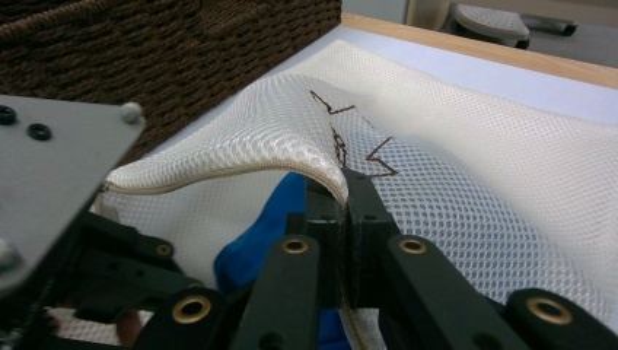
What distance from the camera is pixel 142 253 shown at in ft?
0.391

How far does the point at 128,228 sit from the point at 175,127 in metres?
0.182

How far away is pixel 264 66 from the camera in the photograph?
34.9cm

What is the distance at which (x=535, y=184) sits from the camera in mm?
224

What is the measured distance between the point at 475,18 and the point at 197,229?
1855 mm

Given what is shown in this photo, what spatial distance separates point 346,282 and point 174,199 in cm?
16.9

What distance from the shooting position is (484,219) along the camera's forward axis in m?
0.141

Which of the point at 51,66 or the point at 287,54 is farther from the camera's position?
the point at 287,54

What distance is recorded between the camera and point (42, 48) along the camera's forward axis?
192mm

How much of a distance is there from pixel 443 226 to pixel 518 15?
193.7 cm

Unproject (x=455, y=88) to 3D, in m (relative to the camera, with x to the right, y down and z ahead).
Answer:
(0.140, -0.082, 0.300)

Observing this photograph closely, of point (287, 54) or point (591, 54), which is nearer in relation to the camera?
point (287, 54)

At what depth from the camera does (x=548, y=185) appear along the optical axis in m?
0.222

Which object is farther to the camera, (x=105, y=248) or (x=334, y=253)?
(x=105, y=248)

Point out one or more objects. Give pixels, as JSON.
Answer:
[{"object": "blue garment", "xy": [263, 234]}, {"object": "white mesh bag", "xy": [467, 168]}]

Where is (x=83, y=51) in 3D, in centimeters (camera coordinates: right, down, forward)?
(-14.9, -8.1, 20.8)

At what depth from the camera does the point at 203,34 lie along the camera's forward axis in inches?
10.69

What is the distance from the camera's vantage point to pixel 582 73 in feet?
1.122
